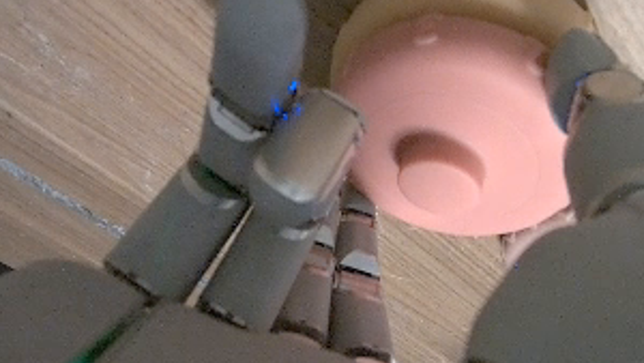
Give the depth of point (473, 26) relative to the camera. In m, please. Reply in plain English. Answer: 0.126 metres.
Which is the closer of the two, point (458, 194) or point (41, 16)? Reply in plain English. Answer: Point (458, 194) is nearer.
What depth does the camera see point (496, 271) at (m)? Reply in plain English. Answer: Point (496, 271) sits about 0.253 metres away.
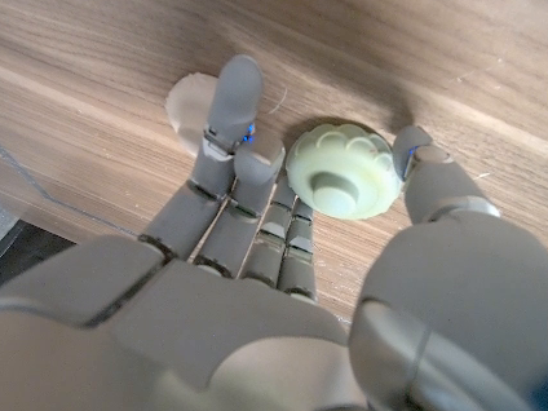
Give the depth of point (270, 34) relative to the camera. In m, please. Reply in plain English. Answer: 0.126 metres.
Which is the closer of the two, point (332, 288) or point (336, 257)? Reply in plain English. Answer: Point (336, 257) is nearer.
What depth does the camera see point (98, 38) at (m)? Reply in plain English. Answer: Point (98, 38) sits about 0.163 metres away.
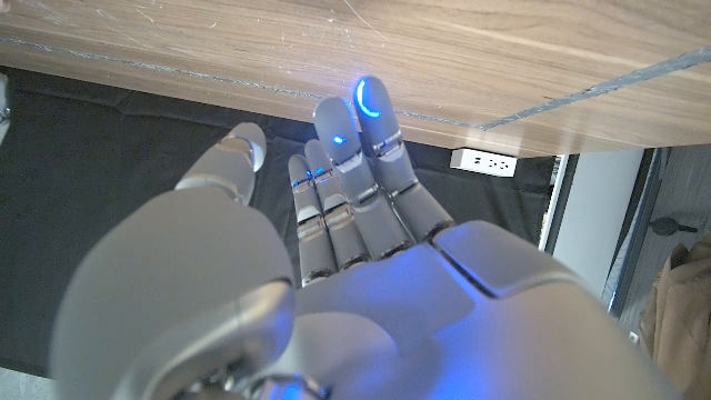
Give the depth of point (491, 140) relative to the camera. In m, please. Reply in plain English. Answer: 0.488 metres.
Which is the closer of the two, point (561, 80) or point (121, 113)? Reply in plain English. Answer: Point (561, 80) is nearer.
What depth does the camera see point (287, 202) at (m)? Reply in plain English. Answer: Point (287, 202) sits about 0.694 metres away.
